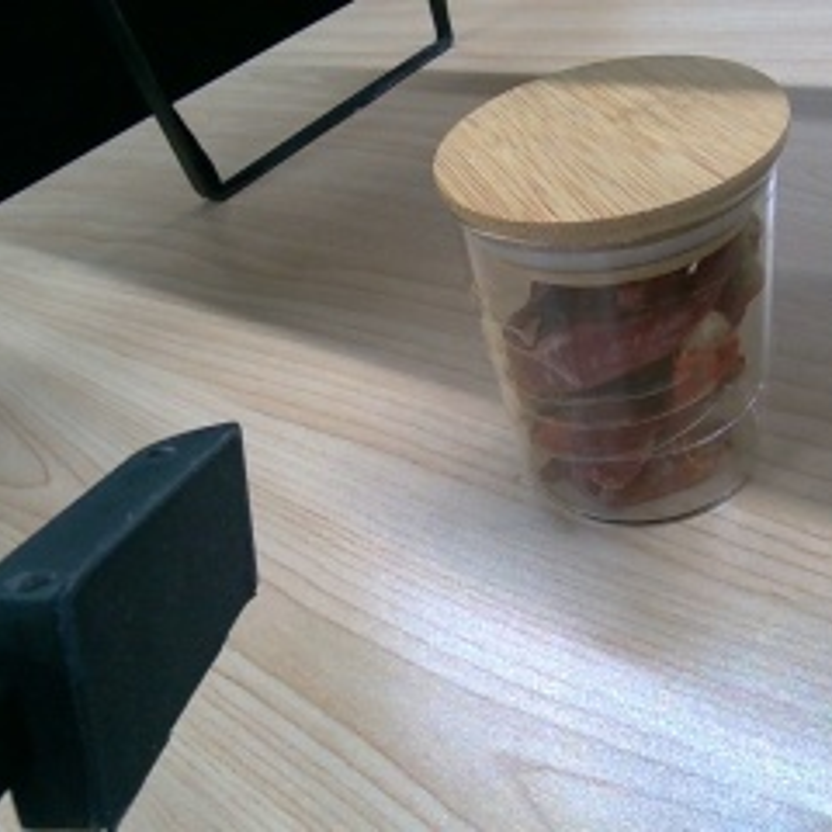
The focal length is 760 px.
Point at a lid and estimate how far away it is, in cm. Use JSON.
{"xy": [625, 147], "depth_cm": 12.2}
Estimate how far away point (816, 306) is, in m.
0.21
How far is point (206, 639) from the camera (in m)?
0.08
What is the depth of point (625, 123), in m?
0.13
